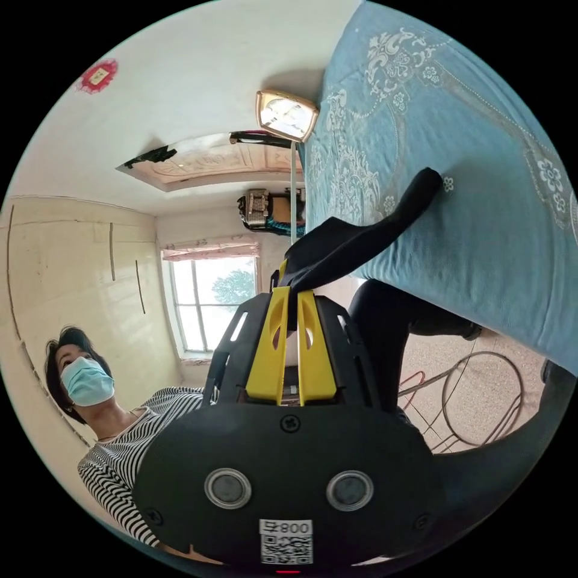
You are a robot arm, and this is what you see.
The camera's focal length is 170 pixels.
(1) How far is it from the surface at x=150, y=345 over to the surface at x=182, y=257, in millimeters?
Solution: 2174 mm
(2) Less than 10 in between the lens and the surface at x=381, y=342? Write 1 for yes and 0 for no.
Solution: 0
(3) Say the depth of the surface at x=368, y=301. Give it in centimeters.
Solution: 41.1 cm
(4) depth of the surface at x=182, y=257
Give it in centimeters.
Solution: 338.4 cm
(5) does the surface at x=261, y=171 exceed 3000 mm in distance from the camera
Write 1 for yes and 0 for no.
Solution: 0
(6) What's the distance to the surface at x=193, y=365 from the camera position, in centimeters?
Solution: 407.7 cm
